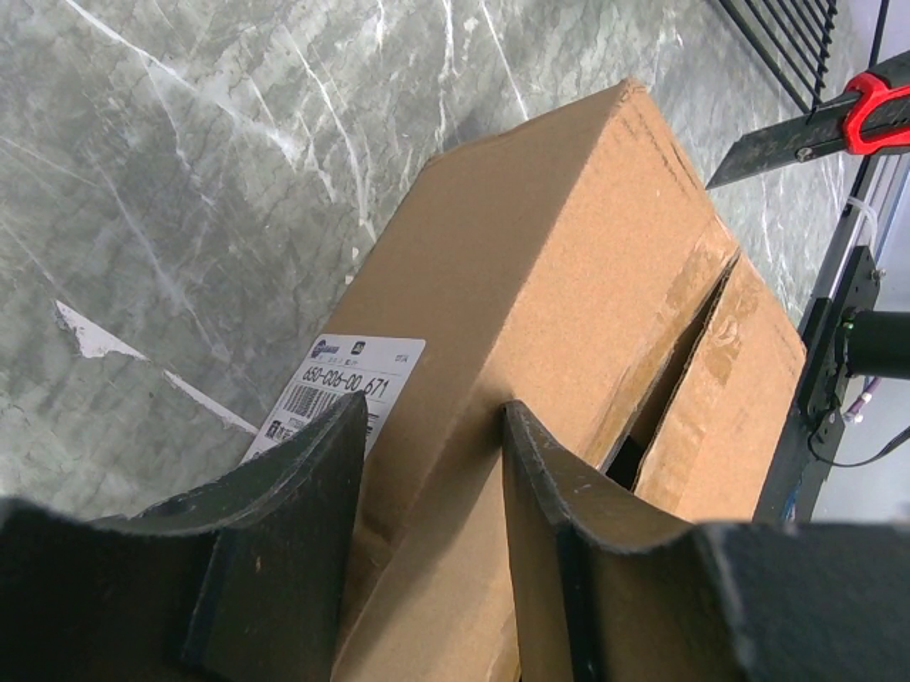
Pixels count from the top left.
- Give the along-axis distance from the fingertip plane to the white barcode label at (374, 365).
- The white barcode label at (374, 365) is 2.4 centimeters ahead.
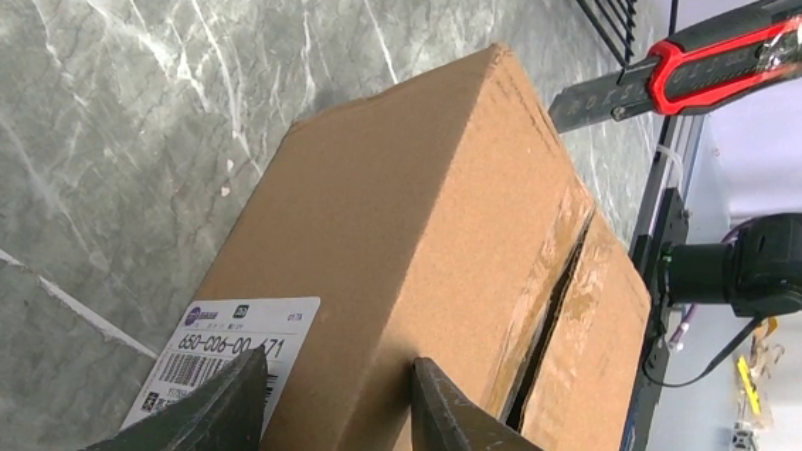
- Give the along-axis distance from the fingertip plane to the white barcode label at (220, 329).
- The white barcode label at (220, 329) is 3.0 centimeters ahead.
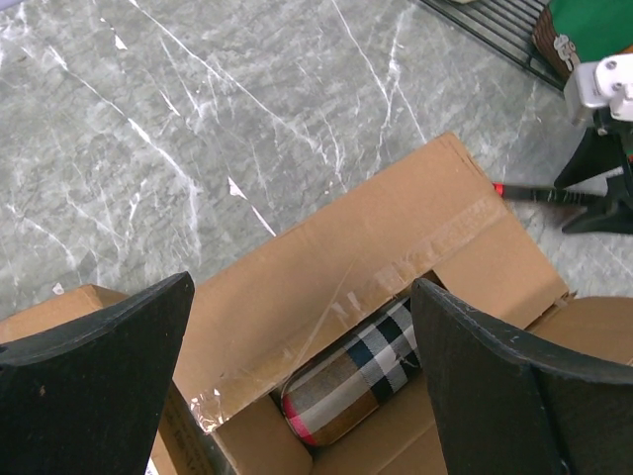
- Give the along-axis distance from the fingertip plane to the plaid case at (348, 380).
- The plaid case at (348, 380) is 3.0 centimeters ahead.
